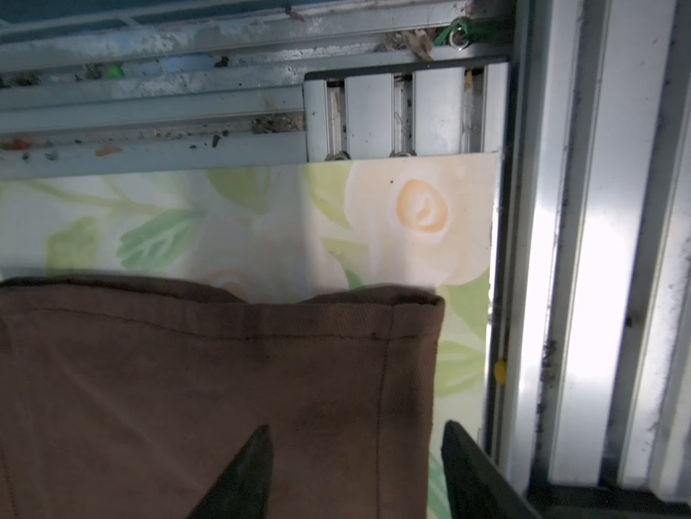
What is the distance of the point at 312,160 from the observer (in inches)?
5.45

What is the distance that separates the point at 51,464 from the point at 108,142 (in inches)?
6.73

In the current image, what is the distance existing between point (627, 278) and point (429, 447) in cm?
10.7

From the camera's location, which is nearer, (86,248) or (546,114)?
(546,114)

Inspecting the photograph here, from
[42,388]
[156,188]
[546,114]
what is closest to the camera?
[546,114]

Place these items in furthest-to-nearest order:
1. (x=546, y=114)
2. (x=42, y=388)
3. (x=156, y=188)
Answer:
(x=42, y=388)
(x=156, y=188)
(x=546, y=114)

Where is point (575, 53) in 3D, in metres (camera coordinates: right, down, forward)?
(0.083, -0.070, 0.106)

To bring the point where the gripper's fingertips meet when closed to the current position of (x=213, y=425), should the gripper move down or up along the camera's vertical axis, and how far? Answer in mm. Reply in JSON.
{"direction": "down", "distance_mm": 21}

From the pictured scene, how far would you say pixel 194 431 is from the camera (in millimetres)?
141

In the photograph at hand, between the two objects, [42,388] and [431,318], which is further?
[42,388]

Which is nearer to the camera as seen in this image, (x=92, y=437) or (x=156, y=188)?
(x=156, y=188)

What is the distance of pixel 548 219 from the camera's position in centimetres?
11.4

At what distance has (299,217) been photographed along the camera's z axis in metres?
0.13

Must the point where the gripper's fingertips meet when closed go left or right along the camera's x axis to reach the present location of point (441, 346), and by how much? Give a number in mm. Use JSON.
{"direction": "right", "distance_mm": 42}

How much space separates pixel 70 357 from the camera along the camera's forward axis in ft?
0.49

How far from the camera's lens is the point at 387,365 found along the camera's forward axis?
4.84 inches

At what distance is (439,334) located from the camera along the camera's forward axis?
0.402 ft

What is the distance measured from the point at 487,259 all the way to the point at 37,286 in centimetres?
21.3

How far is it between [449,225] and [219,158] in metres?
0.11

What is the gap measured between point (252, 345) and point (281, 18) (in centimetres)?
15.8

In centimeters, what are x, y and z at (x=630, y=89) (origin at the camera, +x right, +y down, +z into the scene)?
(10.2, -5.7, 10.3)

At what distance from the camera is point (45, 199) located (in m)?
0.14

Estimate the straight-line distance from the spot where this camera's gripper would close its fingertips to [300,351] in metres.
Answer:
0.04

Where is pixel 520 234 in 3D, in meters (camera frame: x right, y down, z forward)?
(0.074, -0.010, 0.121)

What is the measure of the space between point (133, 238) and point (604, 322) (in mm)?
212

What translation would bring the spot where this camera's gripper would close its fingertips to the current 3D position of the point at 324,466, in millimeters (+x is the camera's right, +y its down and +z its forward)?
(-11, 40, 45)

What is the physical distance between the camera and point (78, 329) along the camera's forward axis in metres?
0.15
